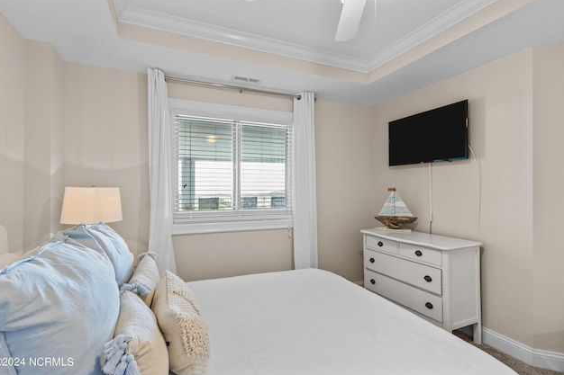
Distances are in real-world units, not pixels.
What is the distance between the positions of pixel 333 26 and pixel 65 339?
258 centimetres

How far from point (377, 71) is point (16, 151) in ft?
10.5

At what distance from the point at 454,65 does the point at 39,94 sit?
11.5 feet

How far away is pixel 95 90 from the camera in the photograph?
263 cm

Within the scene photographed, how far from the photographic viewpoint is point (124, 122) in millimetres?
2730

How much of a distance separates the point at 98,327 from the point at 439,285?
244 cm

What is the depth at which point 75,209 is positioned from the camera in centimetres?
211

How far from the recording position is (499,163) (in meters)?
2.46

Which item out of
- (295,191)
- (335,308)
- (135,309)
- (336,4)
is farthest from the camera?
(295,191)

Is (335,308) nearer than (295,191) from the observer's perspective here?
Yes

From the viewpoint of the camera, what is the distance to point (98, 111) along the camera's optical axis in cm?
264

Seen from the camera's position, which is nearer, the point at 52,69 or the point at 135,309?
the point at 135,309

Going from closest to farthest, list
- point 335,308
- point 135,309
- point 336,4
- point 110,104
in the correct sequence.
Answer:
point 135,309
point 335,308
point 336,4
point 110,104

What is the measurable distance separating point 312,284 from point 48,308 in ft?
5.68

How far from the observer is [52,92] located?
7.50 ft

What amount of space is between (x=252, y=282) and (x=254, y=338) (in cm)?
82

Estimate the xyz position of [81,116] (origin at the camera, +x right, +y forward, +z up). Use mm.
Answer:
(-1804, 2582, 641)

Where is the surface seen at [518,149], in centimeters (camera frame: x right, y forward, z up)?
(191, 233, 31)

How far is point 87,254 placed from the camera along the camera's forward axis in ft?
3.37

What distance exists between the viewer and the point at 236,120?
3.17 meters

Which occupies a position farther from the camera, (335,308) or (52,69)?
(52,69)

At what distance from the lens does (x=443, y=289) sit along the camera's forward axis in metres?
2.35

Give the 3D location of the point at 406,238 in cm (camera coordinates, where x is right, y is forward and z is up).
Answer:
(119, 275, -49)
